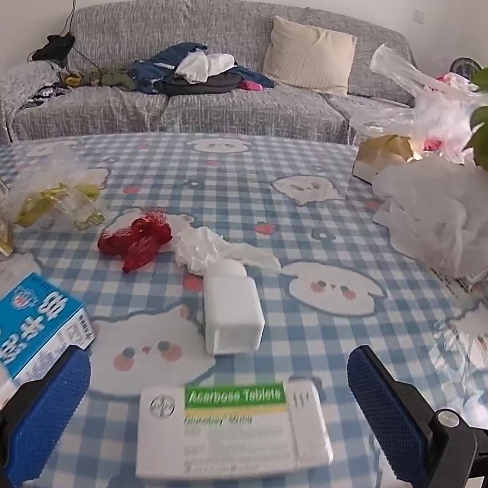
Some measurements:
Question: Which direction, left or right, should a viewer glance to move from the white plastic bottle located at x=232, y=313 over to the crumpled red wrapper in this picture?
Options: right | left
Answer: left

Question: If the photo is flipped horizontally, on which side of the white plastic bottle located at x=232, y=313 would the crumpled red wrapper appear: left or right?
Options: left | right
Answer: right

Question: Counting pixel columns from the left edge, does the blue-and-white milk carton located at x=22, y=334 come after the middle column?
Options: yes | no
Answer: no

